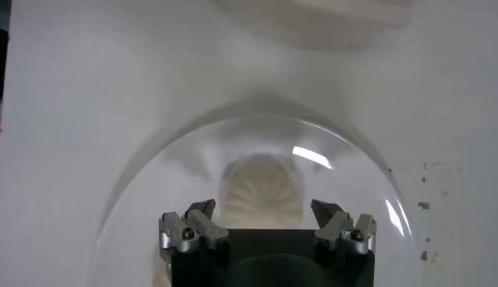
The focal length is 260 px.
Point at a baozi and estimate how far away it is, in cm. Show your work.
Pixel: (261, 192)
Edges: (219, 191), (303, 191)
Span in pixels = 303 - 219 = 84 px
Real span: about 8.8 cm
Distance from the camera = focal length * real span / span in pixels = 260 * 8.8 / 84 = 27.2 cm
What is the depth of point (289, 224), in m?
0.263
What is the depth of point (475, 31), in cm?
31.6
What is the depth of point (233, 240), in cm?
15.5
